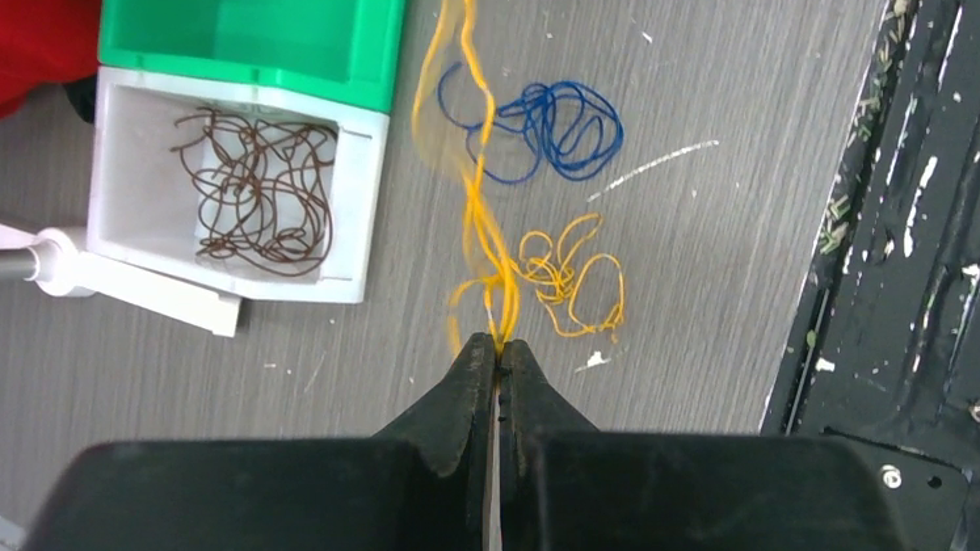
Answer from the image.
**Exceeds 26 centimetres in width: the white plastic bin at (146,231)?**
No

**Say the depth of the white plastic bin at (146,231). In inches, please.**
16 inches

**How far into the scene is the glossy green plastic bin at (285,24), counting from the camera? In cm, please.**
40 centimetres

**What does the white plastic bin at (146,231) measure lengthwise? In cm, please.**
19 centimetres

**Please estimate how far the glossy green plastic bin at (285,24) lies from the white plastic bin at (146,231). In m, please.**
0.18 metres

